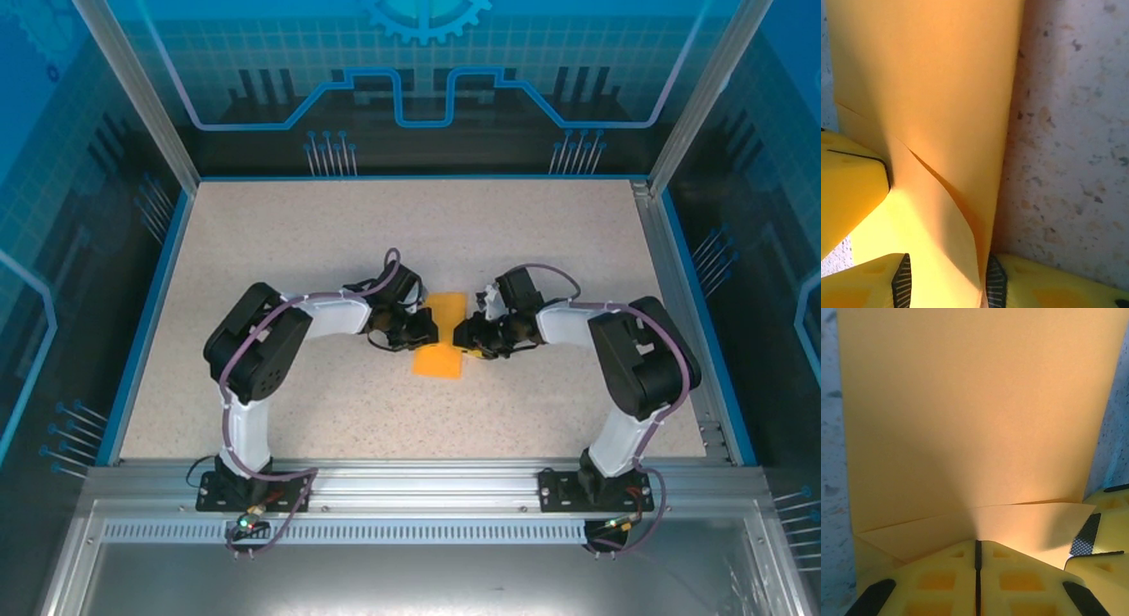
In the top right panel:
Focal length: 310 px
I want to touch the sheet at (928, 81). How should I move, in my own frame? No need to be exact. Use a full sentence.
For the tool tip to get to the sheet at (928, 81), move it 6 mm to the left, 51 mm up and 23 mm forward.
